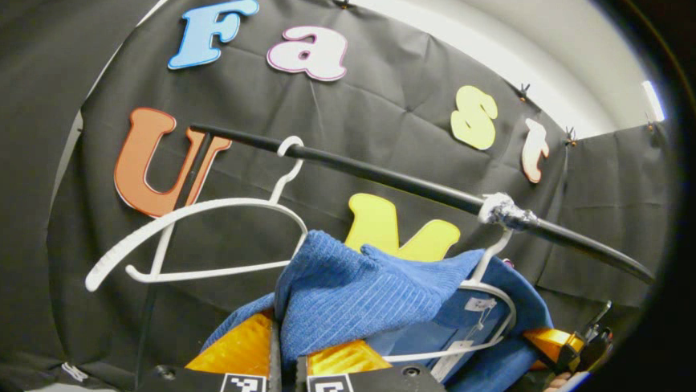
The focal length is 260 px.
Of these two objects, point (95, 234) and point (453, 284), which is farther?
point (95, 234)

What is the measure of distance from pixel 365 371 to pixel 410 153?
615mm

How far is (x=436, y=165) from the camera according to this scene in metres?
0.655

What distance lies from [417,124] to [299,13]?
1.700ft

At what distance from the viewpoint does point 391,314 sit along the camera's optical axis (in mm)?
111

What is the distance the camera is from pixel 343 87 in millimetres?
597

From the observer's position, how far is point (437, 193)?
0.213 m

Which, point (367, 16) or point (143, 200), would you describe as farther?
point (367, 16)

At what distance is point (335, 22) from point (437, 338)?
0.855 m

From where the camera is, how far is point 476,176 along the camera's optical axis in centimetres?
70.5

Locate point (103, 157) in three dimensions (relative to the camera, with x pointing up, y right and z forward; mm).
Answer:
(115, -607, 420)

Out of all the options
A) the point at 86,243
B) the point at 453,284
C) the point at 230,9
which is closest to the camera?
the point at 453,284

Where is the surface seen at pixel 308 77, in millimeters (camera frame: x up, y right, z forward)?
(337, -84, 575)

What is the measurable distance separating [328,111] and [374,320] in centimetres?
56.3

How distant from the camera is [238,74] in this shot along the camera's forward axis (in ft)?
1.738

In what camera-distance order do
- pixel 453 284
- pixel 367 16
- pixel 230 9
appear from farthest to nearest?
pixel 367 16
pixel 230 9
pixel 453 284

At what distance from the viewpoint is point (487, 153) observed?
2.347 ft

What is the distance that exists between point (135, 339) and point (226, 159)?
2.366 ft

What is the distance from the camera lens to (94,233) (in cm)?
42.3

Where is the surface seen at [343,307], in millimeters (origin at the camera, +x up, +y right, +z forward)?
(-58, 0, 109)

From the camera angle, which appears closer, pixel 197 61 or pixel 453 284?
pixel 453 284

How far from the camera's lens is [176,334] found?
1.574 feet

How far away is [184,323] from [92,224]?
0.398m
